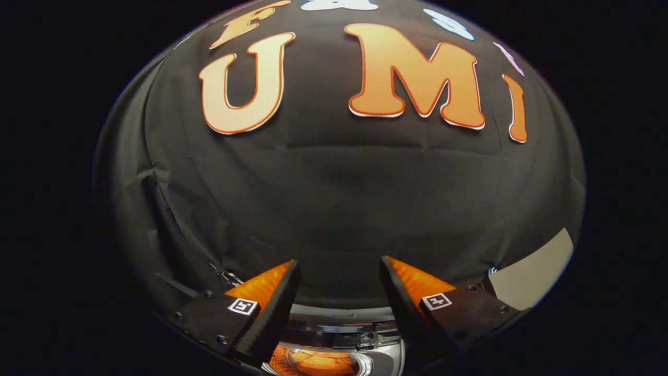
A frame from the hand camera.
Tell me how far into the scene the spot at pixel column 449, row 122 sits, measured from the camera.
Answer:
Approximately 299 mm.
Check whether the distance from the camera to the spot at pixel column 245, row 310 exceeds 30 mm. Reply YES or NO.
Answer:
YES
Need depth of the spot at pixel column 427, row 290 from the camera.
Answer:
Roughly 83 mm.
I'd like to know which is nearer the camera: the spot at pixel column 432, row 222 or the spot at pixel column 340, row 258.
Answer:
I'd say the spot at pixel column 432, row 222.
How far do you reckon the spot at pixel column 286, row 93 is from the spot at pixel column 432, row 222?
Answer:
It's about 536 mm.
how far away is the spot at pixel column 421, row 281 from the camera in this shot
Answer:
It's roughly 96 mm from the lens.
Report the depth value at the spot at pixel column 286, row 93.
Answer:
Roughly 299 mm.
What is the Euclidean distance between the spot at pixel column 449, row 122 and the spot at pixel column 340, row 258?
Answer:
Roughly 550 mm in a straight line.
